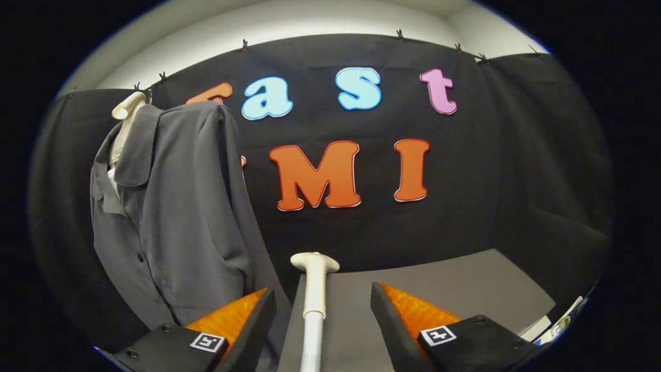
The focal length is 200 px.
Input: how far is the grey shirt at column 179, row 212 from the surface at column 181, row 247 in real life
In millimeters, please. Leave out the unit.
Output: 56
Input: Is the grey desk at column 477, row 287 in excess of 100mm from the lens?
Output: Yes.
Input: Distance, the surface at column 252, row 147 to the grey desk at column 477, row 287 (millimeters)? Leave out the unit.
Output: 1027
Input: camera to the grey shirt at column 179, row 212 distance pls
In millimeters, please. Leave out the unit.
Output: 209
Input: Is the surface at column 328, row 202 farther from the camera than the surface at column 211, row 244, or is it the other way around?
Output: surface at column 328, row 202
